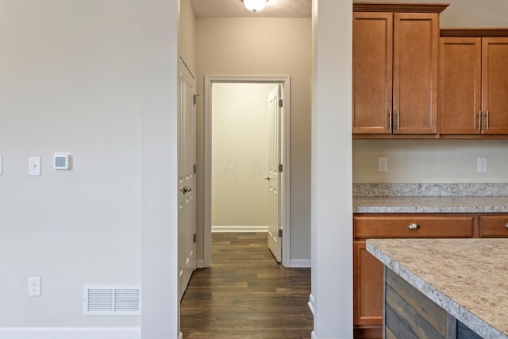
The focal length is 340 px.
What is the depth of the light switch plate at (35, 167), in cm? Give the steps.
Edge pixels: (34, 156), (34, 176)
True size ≈ 12.4 cm
Size in the image = 176 − 156 = 20 px
Depth = focal length × true size ÷ size in the image = 340 × 12.4 ÷ 20 = 210.8 cm
